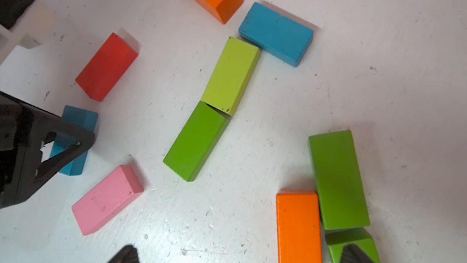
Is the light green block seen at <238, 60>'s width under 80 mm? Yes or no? yes
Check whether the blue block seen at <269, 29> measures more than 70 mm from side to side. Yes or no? no
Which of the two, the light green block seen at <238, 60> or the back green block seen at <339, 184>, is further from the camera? the light green block
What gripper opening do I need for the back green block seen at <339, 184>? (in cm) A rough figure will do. about 3 cm
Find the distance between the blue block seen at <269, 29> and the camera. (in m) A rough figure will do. about 0.23 m
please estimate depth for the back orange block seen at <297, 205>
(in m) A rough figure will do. about 0.18 m
